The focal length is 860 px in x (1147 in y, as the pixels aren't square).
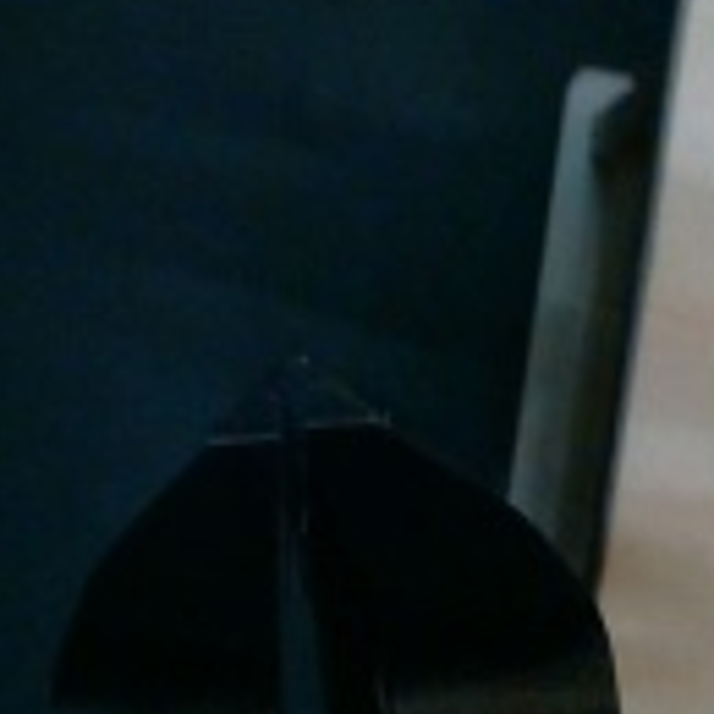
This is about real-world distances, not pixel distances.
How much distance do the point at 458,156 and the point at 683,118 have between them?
0.361ft

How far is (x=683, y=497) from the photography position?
14.4cm

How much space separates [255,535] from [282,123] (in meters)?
0.169

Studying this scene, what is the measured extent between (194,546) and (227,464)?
0.018 m

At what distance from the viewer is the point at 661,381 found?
14.3 cm

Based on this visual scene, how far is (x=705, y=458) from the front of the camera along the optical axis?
144mm

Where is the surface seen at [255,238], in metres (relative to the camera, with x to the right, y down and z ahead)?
(-0.030, -0.026, 0.251)

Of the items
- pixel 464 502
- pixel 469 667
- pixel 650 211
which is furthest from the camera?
pixel 650 211

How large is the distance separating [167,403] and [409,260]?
0.258 ft

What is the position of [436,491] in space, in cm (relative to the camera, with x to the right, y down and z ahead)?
(0.9, 1.1, 9.9)

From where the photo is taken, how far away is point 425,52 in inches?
9.65

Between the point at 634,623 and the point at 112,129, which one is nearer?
the point at 634,623

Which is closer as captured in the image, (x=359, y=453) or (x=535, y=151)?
(x=359, y=453)

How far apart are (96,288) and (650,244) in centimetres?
16.8

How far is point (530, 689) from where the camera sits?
0.076m

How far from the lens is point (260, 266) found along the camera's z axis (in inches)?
9.89

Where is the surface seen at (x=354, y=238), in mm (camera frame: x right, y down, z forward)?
(-1, -26, 250)

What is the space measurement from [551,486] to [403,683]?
177mm

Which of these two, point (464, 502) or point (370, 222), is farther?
point (370, 222)

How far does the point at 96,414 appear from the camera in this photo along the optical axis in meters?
0.257

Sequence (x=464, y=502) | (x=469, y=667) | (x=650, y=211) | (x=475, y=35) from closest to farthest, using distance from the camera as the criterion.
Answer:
1. (x=469, y=667)
2. (x=464, y=502)
3. (x=650, y=211)
4. (x=475, y=35)

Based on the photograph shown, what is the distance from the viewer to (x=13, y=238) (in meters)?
0.253

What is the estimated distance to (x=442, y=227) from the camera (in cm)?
24.9
